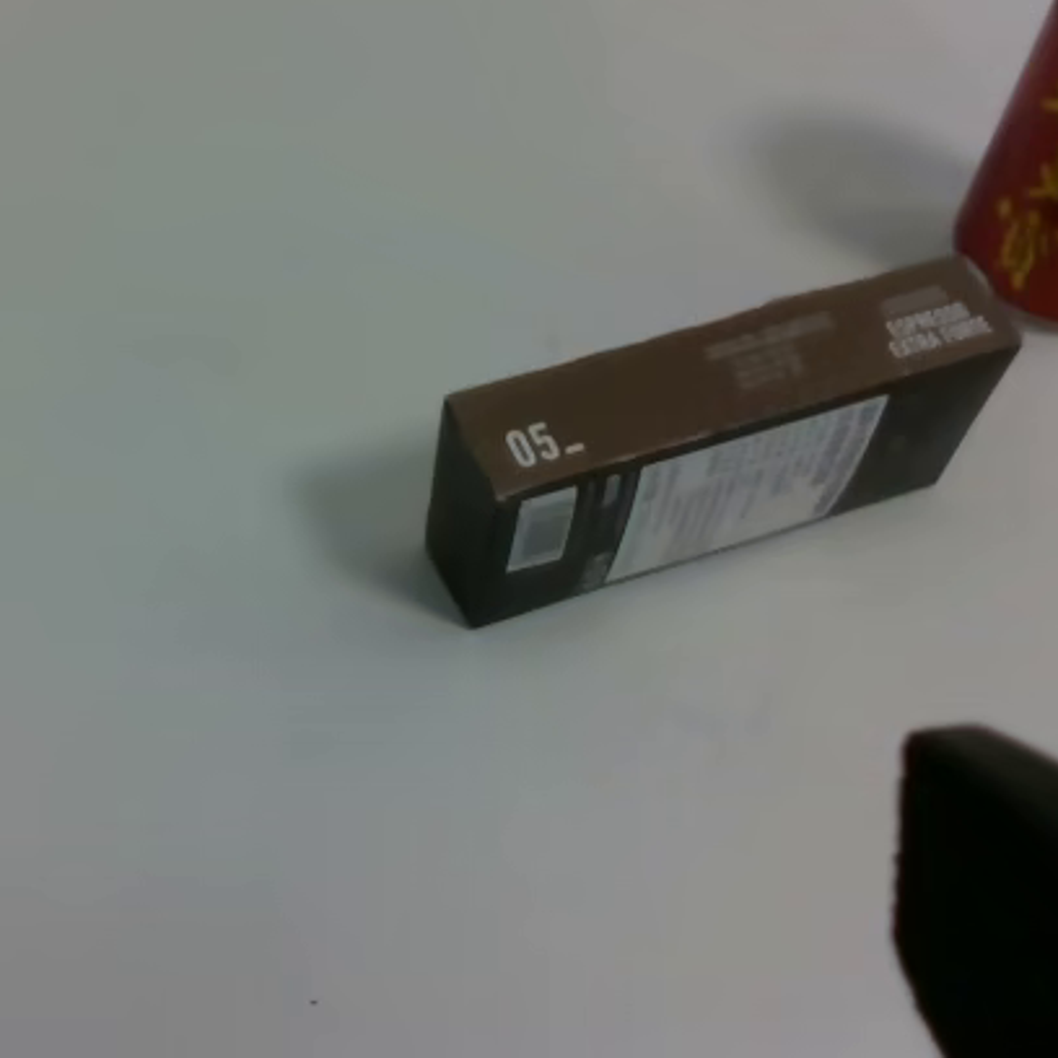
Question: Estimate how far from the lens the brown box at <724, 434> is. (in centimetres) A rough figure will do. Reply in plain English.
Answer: Close to 39 cm.

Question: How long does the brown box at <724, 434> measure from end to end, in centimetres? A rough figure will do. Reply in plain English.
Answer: I make the brown box at <724, 434> about 16 cm.

